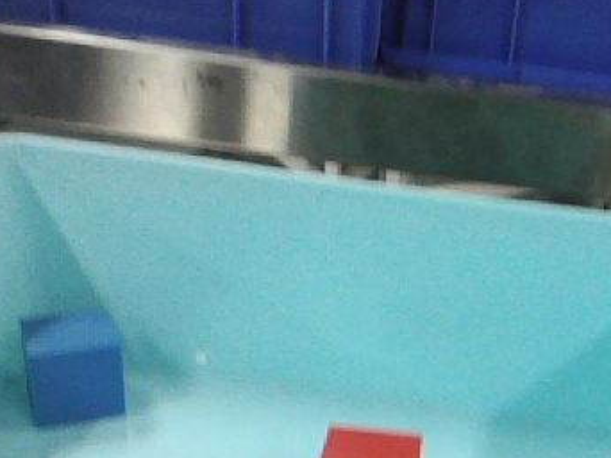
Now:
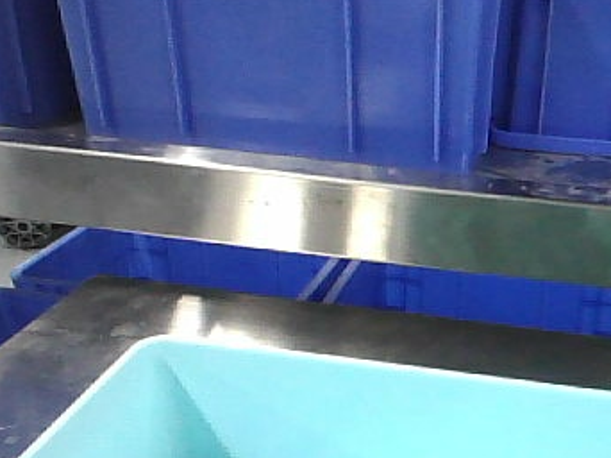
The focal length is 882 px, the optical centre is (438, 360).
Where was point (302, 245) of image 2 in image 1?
[182, 131]
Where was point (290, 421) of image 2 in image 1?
[160, 241]
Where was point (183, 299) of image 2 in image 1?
hidden
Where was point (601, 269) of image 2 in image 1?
[491, 162]
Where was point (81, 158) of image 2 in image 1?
out of view
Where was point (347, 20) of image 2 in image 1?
out of view
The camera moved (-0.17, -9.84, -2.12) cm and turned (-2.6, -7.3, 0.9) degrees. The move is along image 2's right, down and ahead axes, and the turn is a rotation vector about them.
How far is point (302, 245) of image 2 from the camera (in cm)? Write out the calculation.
Same point in image 1: (182, 131)
Lens distortion: small
Corrected for the turn = (182, 131) rotated by (2.6, 7.3, -0.9) degrees = (294, 98)
Shift in y = 98 − 245 = -147 px
Pixels from centre = 98 − 360 = -262 px
Depth = (focal length × move down − pixels from centre × move ahead) ÷ shift = (882 × (-9.84) − (-262) × (-2.12)) ÷ (-147) = (-8678.88 − 555.44) ÷ (-147) = -9234.32 ÷ (-147) = 62.8 cm
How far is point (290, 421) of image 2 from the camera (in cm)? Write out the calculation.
Same point in image 1: (160, 241)
Lens distortion: small
Corrected for the turn = (160, 241) rotated by (2.6, 7.3, -0.9) degrees = (276, 208)
Shift in y = 208 − 421 = -213 px
Pixels from centre = 208 − 360 = -152 px
Depth = (focal length × move down − pixels from centre × move ahead) ÷ shift = (882 × (-9.84) − (-152) × (-2.12)) ÷ (-213) = (-8678.88 − 322.24) ÷ (-213) = -9001.12 ÷ (-213) = 42.3 cm
